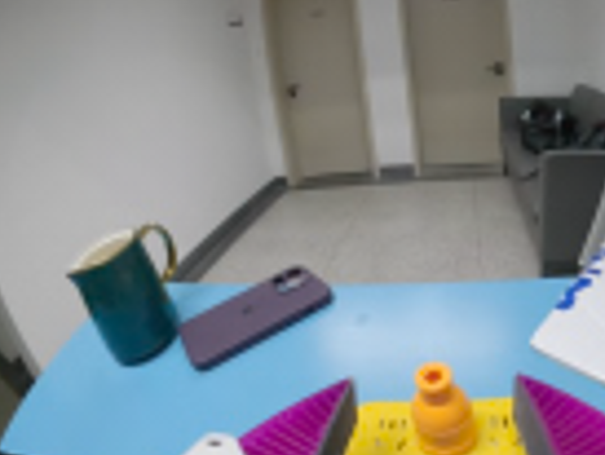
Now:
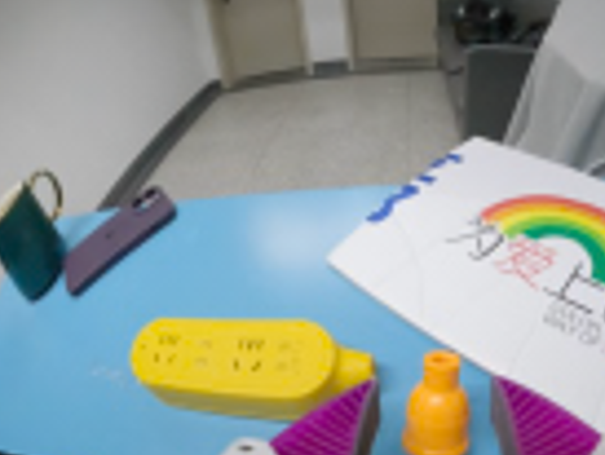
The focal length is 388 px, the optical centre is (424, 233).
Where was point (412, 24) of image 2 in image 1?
[476, 130]
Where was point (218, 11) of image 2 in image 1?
[284, 105]
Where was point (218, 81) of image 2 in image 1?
[284, 178]
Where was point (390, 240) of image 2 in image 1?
[583, 324]
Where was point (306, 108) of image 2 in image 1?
[376, 211]
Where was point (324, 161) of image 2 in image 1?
[398, 264]
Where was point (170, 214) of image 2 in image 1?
[325, 297]
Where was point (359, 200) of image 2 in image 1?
[535, 292]
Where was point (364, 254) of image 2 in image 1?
[564, 337]
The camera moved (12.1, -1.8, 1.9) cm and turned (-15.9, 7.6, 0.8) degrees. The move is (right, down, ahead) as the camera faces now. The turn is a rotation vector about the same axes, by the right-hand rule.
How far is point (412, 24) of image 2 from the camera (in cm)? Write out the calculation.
Match in image 1: (476, 130)
Lens distortion: too large to triangulate
Estimated depth: about 302.7 cm
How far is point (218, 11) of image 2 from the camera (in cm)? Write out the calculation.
Match in image 1: (284, 105)
Lens distortion: too large to triangulate
Estimated depth: about 271.2 cm
